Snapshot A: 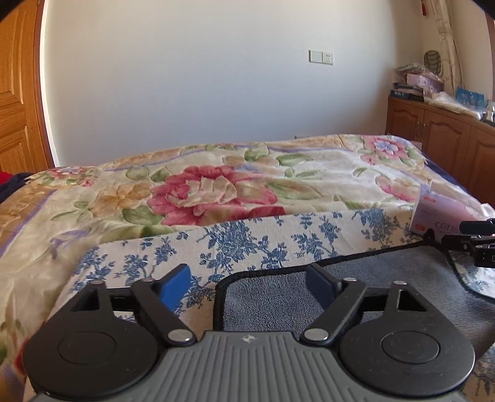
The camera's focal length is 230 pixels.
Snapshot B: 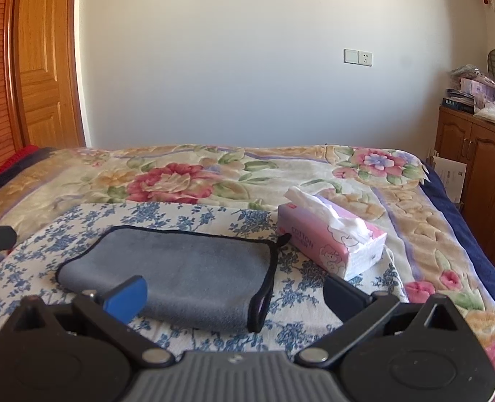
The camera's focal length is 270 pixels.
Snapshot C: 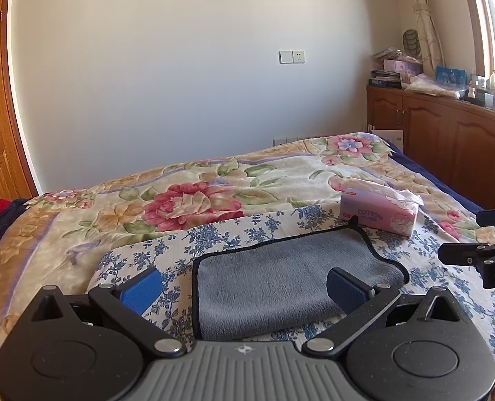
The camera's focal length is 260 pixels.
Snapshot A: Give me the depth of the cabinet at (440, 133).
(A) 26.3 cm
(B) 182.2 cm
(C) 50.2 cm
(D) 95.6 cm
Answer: (D) 95.6 cm
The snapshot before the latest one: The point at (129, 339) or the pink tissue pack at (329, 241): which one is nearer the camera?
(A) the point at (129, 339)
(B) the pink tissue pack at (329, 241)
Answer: (A) the point at (129, 339)
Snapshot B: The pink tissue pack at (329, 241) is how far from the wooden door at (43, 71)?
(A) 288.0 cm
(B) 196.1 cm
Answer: (B) 196.1 cm
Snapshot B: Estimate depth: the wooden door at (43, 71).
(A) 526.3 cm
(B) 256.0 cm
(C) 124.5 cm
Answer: (C) 124.5 cm
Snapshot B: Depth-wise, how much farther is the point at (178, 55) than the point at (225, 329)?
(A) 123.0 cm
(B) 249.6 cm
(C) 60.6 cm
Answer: (A) 123.0 cm
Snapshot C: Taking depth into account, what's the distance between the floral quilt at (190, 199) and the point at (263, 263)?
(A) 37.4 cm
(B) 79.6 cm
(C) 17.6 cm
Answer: (A) 37.4 cm
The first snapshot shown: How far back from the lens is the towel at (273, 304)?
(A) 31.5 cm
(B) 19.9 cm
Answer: (B) 19.9 cm
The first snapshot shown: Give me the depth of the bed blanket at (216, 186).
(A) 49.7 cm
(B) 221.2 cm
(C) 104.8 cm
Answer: (A) 49.7 cm
